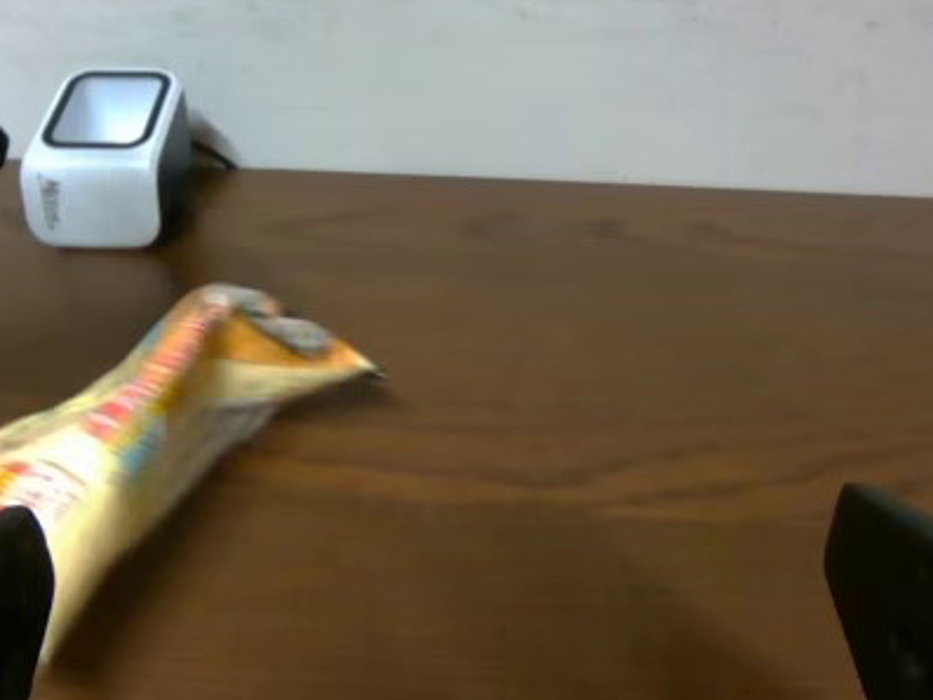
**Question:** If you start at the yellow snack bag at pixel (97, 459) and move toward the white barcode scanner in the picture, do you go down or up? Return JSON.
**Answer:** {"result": "up"}

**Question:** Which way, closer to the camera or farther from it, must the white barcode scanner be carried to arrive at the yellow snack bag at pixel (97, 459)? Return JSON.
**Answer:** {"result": "closer"}

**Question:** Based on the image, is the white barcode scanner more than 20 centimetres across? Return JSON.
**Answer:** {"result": false}

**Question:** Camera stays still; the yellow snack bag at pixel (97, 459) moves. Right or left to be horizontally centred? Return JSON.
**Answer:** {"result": "right"}

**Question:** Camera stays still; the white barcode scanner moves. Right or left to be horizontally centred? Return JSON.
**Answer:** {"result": "right"}

